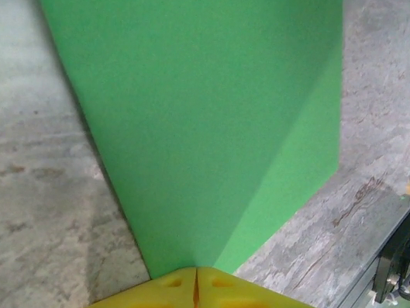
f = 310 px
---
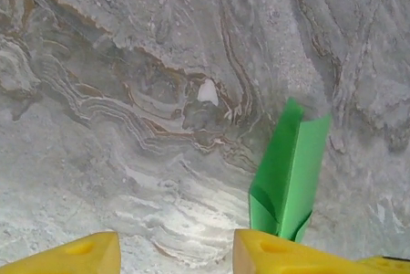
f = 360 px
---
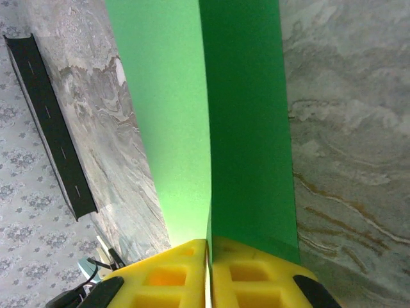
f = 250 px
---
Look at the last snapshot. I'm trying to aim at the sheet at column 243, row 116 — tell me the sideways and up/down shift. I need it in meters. right by 0.011 m, then up by 0.049 m
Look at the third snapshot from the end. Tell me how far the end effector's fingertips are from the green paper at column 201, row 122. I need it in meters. roughly 0.050 m
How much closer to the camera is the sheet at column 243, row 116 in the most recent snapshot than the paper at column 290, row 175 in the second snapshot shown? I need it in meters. 0.230 m
